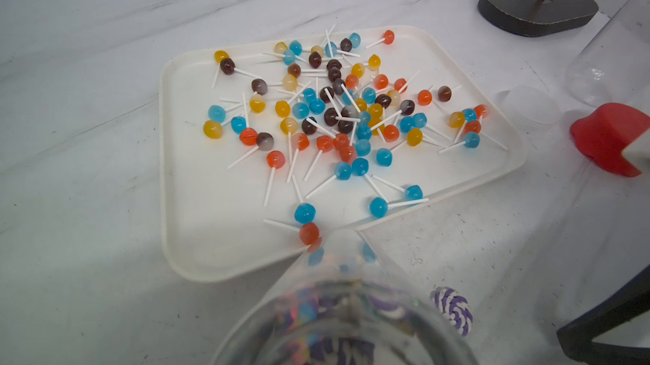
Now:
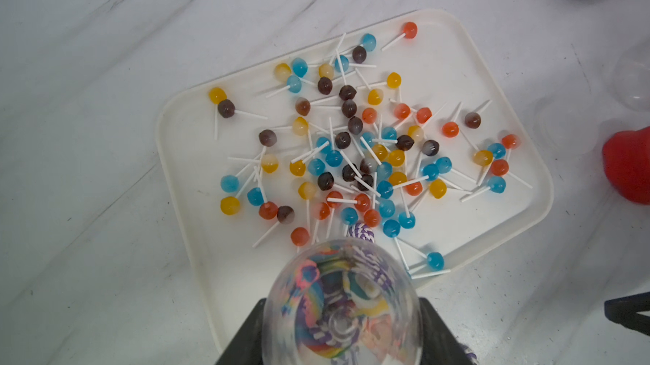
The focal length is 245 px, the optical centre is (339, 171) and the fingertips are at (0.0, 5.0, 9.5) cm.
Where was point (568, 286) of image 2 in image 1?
[563, 240]
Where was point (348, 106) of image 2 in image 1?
[333, 72]
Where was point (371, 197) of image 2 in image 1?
[350, 137]
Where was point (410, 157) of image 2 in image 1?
[388, 113]
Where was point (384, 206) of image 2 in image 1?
[361, 146]
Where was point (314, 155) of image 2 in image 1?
[299, 99]
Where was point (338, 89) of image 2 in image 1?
[326, 63]
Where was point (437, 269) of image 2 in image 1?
[415, 198]
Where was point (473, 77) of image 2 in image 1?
[443, 70]
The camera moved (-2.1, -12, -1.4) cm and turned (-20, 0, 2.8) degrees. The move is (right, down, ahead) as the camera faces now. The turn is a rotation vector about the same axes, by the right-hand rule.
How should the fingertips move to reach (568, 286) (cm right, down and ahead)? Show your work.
In image 1: (563, 240)
Lens distortion: small
Corrected for the turn = (563, 240) rotated by (20, 0, -2.8) degrees = (558, 142)
Disparity in y = 142 - 286 = -144 px
Pixels from centre = 142 - 171 = -29 px
Depth = (focal length · move down - pixels from centre · move ahead) / disparity = (245 · (-12) - (-29) · (-1.4)) / (-144) = (-2940 - 40.6) / (-144) = -2980.6 / (-144) = 20.7 cm
Right of the camera ≈ 19.3 cm
Down from the camera ≈ 9.1 cm
Offset = (right, down, depth) - fingertips = (19.3, 9.1, 20.7) - (0.0, 5.0, 9.5) = (19.3, 4.1, 11.2) cm
Between the fingers? no
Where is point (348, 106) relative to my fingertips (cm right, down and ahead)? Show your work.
In image 1: (333, 72)
Lens distortion: small
Corrected for the turn = (333, 72) rotated by (20, 0, -2.8) degrees = (323, -49)
Disparity in y = -49 - 106 = -155 px
Pixels from centre = -49 - 171 = -220 px
Depth = (focal length · move down - pixels from centre · move ahead) / disparity = (245 · (-12) - (-220) · (-1.4)) / (-155) = (-2940 - 308) / (-155) = -3248 / (-155) = 21.0 cm
Right of the camera ≈ 0.7 cm
Down from the camera ≈ -5.2 cm
Offset = (right, down, depth) - fingertips = (0.7, -5.2, 21.0) - (0.0, 5.0, 9.5) = (0.7, -10.2, 11.5) cm
Between the fingers? no
